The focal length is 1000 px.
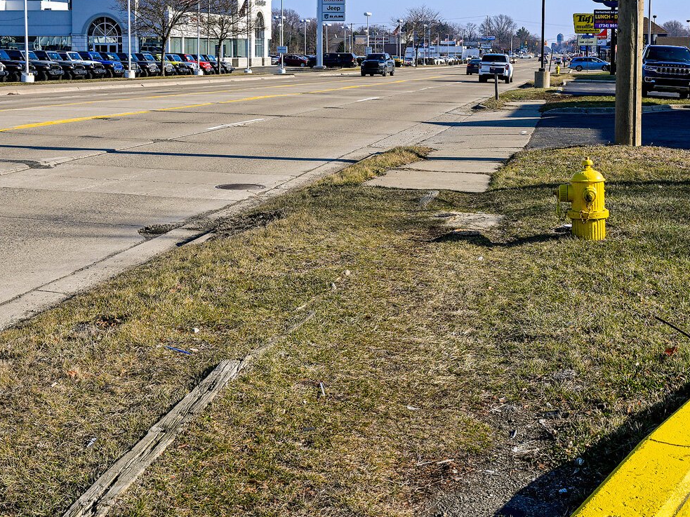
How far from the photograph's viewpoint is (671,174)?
12.0 metres

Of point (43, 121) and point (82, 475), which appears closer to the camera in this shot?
point (82, 475)

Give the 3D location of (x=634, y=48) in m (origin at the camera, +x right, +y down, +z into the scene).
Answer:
(4.20, -3.06, 14.87)

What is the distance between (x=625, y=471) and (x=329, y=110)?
79.7 feet

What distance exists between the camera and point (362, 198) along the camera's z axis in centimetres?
1077

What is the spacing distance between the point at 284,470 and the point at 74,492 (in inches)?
31.4

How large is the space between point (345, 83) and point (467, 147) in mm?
35030

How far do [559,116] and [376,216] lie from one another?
55.0 feet

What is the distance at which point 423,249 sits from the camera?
7980 mm

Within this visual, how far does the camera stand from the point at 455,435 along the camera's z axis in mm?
4283

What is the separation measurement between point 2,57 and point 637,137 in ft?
152

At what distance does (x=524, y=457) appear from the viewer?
13.4 feet

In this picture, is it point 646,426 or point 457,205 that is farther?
point 457,205

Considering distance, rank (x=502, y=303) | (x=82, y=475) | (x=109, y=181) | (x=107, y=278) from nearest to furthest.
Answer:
(x=82, y=475) → (x=502, y=303) → (x=107, y=278) → (x=109, y=181)

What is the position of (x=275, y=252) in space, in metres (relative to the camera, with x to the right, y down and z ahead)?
(-0.55, -0.04, 7.84)

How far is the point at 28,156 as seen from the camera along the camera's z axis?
47.6ft

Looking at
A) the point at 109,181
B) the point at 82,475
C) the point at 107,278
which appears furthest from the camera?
the point at 109,181

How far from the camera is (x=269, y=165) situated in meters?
14.7

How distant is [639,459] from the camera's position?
371 cm

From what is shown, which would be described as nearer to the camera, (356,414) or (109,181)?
(356,414)

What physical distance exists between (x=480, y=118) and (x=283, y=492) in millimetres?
22432

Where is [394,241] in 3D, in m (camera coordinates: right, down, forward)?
(0.41, -0.14, 8.36)

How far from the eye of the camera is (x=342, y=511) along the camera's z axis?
3.58 meters
